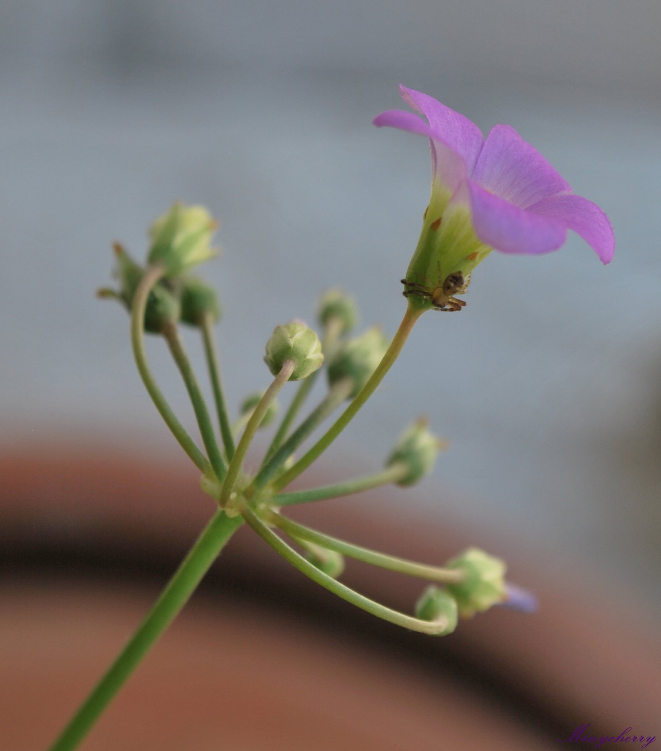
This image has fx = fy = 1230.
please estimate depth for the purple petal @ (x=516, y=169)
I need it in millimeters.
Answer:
80 mm.
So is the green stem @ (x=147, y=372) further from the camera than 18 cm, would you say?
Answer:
No.
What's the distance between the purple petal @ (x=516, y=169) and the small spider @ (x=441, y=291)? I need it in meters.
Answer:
0.010 m.
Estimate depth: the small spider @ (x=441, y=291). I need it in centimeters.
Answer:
7.7 cm.
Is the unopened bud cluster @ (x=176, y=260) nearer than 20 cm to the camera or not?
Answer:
Yes.
